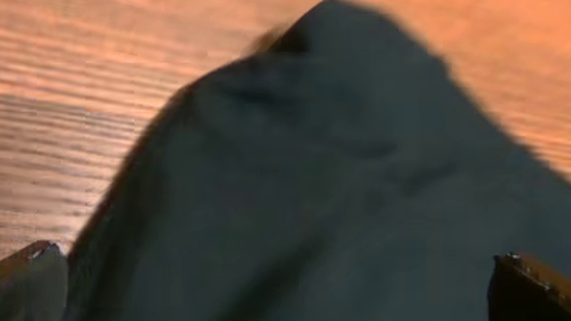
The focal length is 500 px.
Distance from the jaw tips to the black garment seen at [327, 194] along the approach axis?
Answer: Around 80mm.
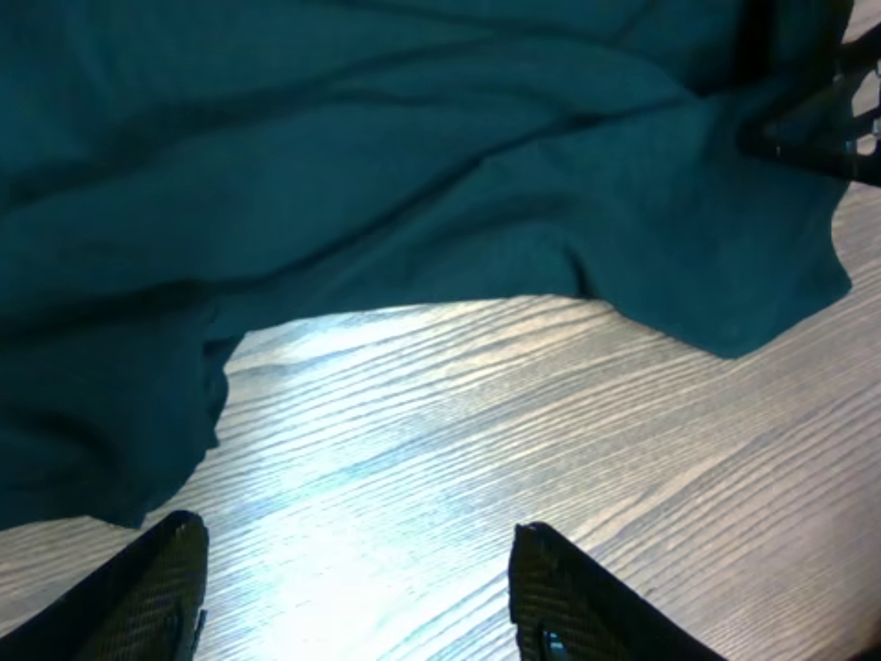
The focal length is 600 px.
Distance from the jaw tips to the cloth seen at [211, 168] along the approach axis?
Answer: Around 202mm.
